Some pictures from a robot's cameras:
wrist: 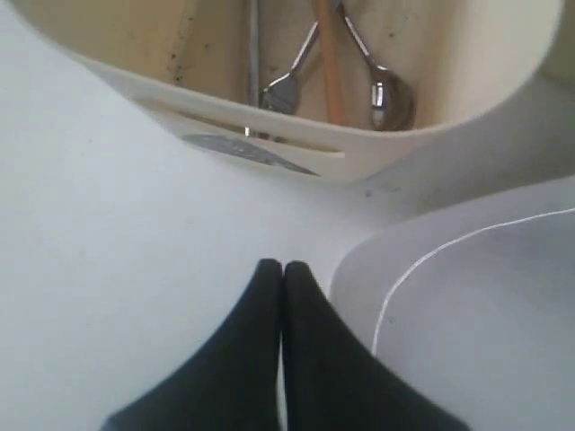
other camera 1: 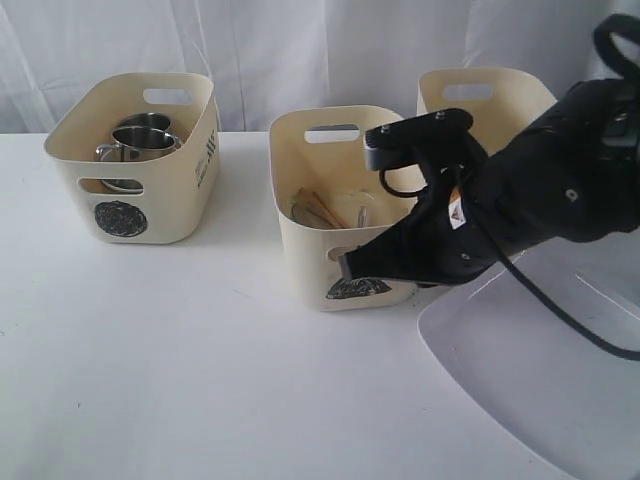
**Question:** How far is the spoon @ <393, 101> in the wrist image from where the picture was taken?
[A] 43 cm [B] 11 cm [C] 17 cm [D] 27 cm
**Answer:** D

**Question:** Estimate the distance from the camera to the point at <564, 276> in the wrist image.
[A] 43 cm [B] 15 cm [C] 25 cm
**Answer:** C

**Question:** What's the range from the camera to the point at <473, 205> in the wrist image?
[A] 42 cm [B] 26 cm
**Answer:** B

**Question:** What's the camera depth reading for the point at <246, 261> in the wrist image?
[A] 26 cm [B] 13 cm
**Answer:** A

